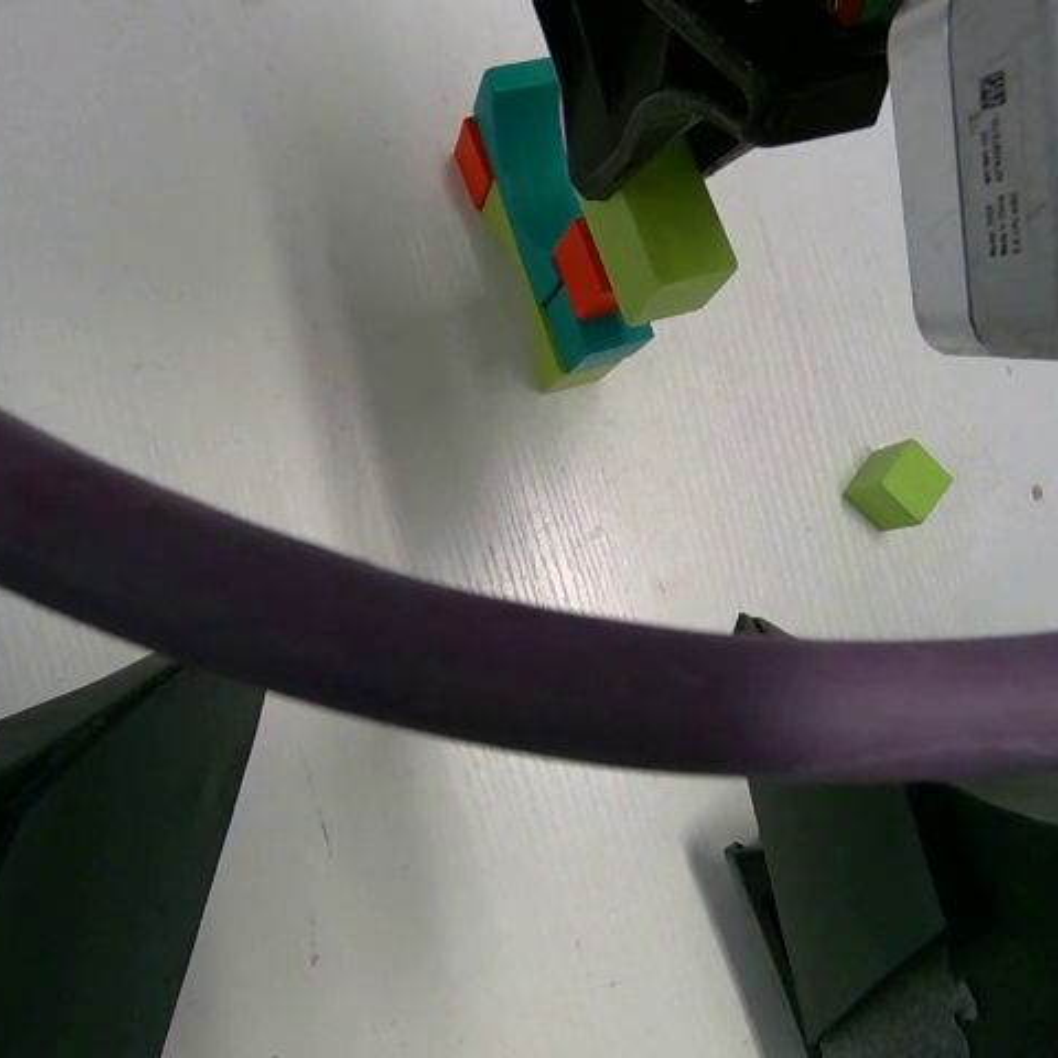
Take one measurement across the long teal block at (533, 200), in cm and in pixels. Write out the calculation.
True size ≈ 7.7 cm
Edges: (510, 64), (550, 297)
Size in pixels = √((550 − 510)² + (297 − 64)²) = 236 px
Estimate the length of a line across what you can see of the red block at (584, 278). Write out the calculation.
True size ≈ 2.7 cm
Edges: (568, 232), (599, 317)
Size in pixels = √((599 − 568)² + (317 − 232)²) = 90 px
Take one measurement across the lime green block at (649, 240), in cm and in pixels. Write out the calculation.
True size ≈ 3.3 cm
Edges: (603, 259), (717, 213)
Size in pixels = √((717 − 603)² + (259 − 213)²) = 123 px
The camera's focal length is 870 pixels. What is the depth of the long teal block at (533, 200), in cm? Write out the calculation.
Distance from the camera = focal length × true size ÷ size in pixels = 870 × 7.7 ÷ 236 = 28.4 cm
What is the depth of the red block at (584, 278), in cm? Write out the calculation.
Distance from the camera = focal length × true size ÷ size in pixels = 870 × 2.7 ÷ 90 = 26.1 cm
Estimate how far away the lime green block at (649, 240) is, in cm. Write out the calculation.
Distance from the camera = focal length × true size ÷ size in pixels = 870 × 3.3 ÷ 123 = 23.3 cm
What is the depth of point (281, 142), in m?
0.313
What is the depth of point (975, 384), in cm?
37.3
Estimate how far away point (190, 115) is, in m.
0.306
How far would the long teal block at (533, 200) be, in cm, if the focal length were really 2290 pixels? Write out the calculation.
Distance from the camera = focal length × true size ÷ size in pixels = 2290 × 7.7 ÷ 236 = 74.7 cm
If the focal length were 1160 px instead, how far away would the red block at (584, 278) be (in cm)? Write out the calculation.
Distance from the camera = focal length × true size ÷ size in pixels = 1160 × 2.7 ÷ 90 = 34.8 cm
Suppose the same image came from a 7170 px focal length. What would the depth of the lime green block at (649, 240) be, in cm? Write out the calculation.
Distance from the camera = focal length × true size ÷ size in pixels = 7170 × 3.3 ÷ 123 = 192.4 cm
